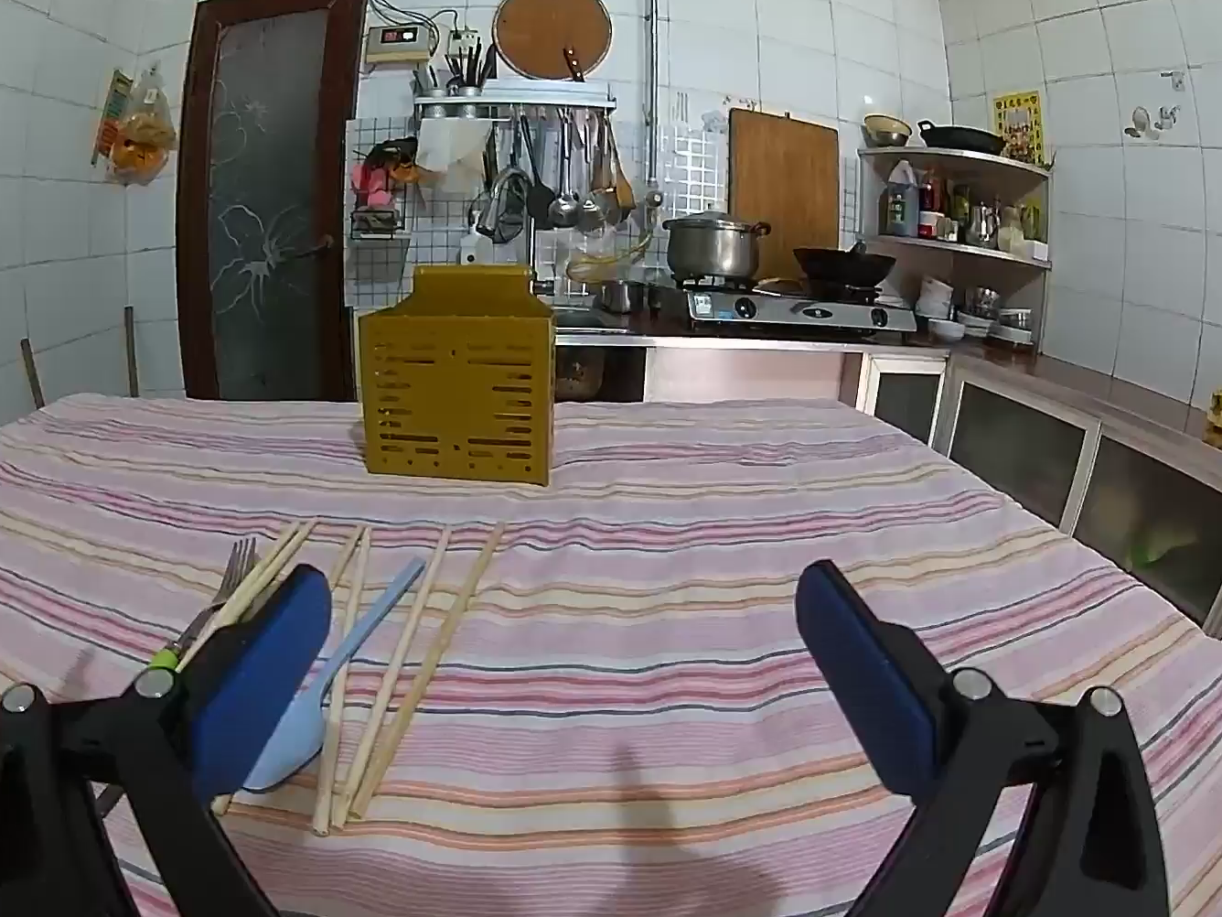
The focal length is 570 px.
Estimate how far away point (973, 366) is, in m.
1.207
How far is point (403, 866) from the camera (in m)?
0.128
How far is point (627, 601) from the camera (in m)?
0.281
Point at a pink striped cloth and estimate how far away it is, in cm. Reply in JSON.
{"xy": [631, 783], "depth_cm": 16.8}
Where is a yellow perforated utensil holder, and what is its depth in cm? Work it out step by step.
Position in the image: (454, 362)
Edge pixels: (360, 375), (552, 375)
Size in pixels = 552 - 360 = 192 px
Real size ≈ 15.2 cm
Depth = focal length · real size / size in pixels = 570 · 15.2 / 192 = 45.1 cm
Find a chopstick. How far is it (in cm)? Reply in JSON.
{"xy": [392, 738], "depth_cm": 18.3}
